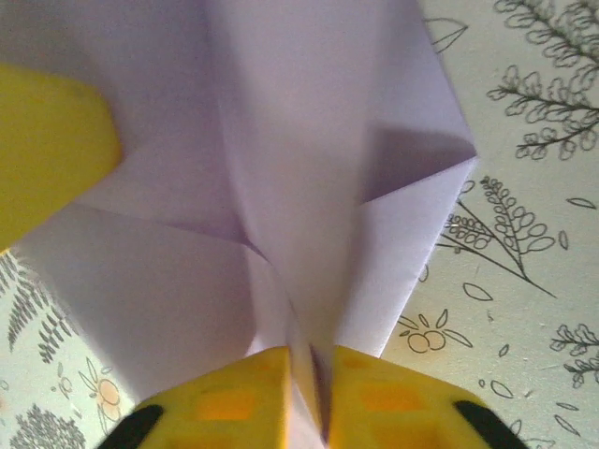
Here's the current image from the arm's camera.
The camera's distance to the paper plane at pixel (x=299, y=140) comes out to 0.091 m.
The camera is separated from the spot at pixel (x=440, y=321) by 0.086 m.
Along the optical axis, the spot at pixel (x=467, y=272) is offset behind the spot at pixel (x=150, y=412) by 0.020 m.
Between the paper plane at pixel (x=299, y=140) and the spot at pixel (x=467, y=272), the distance is 0.050 m.
Between the spot at pixel (x=489, y=220) and the spot at pixel (x=166, y=233), the one that lies farther from the camera is the spot at pixel (x=166, y=233).
